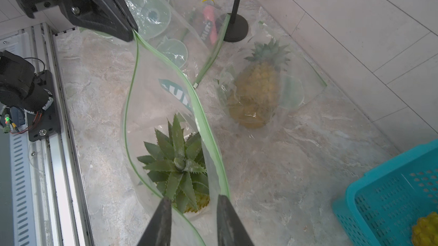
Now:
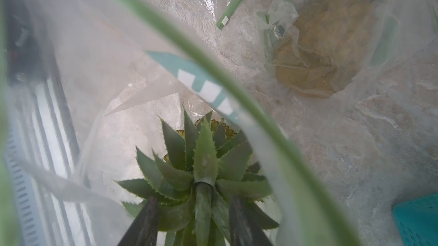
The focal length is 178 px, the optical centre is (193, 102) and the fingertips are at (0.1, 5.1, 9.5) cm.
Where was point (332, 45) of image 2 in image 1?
[254, 93]
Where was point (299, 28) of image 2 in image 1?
[236, 85]
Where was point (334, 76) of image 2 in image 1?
[259, 109]
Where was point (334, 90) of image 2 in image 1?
[263, 119]
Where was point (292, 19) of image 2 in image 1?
[230, 80]
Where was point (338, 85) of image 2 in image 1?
[265, 116]
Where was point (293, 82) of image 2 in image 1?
[239, 117]
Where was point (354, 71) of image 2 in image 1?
[270, 106]
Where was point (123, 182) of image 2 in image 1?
[140, 157]
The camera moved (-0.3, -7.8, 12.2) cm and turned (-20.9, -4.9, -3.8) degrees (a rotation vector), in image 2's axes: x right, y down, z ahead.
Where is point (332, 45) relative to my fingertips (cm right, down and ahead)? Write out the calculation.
Same point in image 1: (254, 93)
Lens distortion: small
With the camera's turn undone = (254, 93) rotated by (20.9, 4.9, 3.8) degrees = (281, 27)
Disparity in x = 281 − 332 = -51 px
Pixels from centre = 281 − 193 = 88 px
Depth = (focal length × move right − pixels from centre × move ahead) ÷ disparity = (178 × (-0.3) − 88 × 12.2) ÷ (-51) = (-53.4 − 1073.6) ÷ (-51) = -1127 ÷ (-51) = 22.1 cm
Right of the camera ≈ 17.4 cm
Down from the camera ≈ -6.6 cm
From the fingertips = (right, down, depth) − fingertips = (17.4, -6.6, 22.1) − (0.1, 5.1, 9.5) = (17.3, -11.7, 12.6) cm
Would the fingertips close on that exact spot? no
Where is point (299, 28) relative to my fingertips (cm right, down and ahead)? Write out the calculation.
Same point in image 1: (236, 85)
Lens distortion: small
With the camera's turn undone = (236, 85) rotated by (20.9, 4.9, 3.8) degrees = (262, 16)
Disparity in x = 262 − 299 = -37 px
Pixels from centre = 262 − 193 = 69 px
Depth = (focal length × move right − pixels from centre × move ahead) ÷ disparity = (178 × (-0.3) − 69 × 12.2) ÷ (-37) = (-53.4 − 841.8) ÷ (-37) = -895.2 ÷ (-37) = 24.2 cm
Right of the camera ≈ 14.5 cm
Down from the camera ≈ -9.4 cm
From the fingertips = (right, down, depth) − fingertips = (14.5, -9.4, 24.2) − (0.1, 5.1, 9.5) = (14.4, -14.5, 14.7) cm
Would the fingertips close on that exact spot? no
